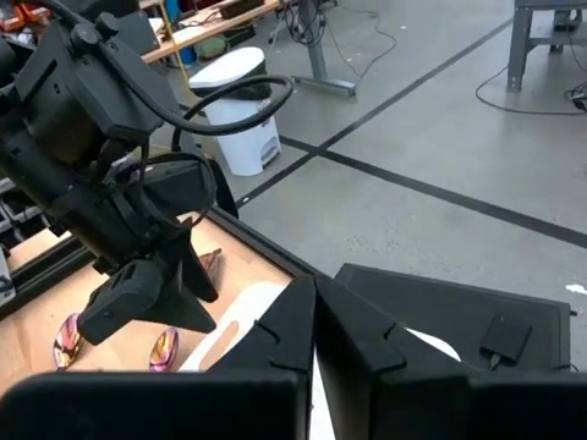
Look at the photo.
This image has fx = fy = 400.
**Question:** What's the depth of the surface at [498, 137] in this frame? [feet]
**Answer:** 7.1 ft.

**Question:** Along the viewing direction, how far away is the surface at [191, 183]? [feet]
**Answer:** 0.9 ft.

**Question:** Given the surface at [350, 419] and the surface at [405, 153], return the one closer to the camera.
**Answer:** The surface at [350, 419].

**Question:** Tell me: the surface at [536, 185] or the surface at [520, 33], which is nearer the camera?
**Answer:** The surface at [536, 185].

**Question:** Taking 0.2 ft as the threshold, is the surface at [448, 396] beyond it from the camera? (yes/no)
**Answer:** No.

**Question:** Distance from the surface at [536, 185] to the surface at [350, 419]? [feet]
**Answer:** 6.7 ft.

